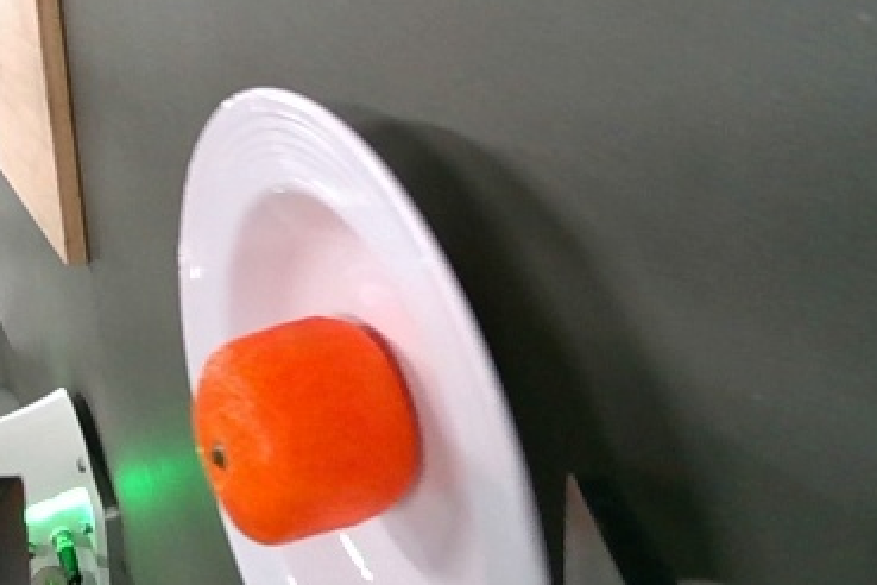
I want to know how far the orange seen at (310,445) is from the camera. Roughly is fine. Write numbers in words.

two hundred fifty millimetres

What's the orange seen at (310,445)'s width? Roughly is fine. Write numbers in words.

sixty-three millimetres

